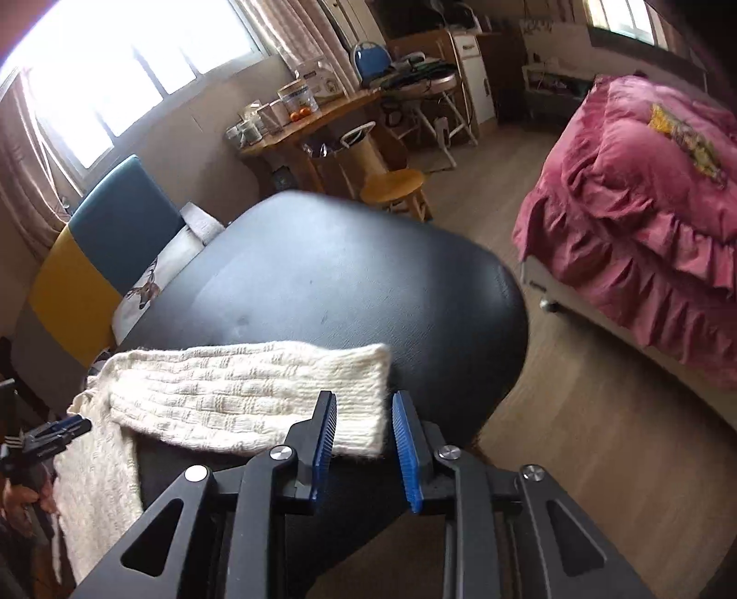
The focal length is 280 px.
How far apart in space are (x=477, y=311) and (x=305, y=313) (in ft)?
0.51

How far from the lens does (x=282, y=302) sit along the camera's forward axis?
11.37 inches

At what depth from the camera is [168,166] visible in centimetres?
90.2

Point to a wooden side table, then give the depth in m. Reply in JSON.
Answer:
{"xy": [313, 120], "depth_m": 0.773}

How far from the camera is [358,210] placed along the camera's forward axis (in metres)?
0.34

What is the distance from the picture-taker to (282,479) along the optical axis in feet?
0.23

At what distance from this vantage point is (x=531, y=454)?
522mm

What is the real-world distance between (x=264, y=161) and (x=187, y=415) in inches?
50.65

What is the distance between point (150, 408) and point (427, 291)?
1.125 ft

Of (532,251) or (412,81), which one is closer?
(532,251)

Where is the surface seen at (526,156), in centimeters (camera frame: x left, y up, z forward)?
(-90.5, 90.7, 116.8)

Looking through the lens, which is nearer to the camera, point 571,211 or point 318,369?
point 318,369

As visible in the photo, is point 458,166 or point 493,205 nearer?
point 493,205

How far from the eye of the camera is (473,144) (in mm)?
1353

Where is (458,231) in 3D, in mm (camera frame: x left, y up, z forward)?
(-374, 351, 1023)

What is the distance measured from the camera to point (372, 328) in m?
0.23

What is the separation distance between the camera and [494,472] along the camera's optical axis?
0.07 metres

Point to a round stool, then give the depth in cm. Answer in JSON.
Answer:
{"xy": [396, 184], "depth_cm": 95.8}

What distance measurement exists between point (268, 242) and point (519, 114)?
7.028ft
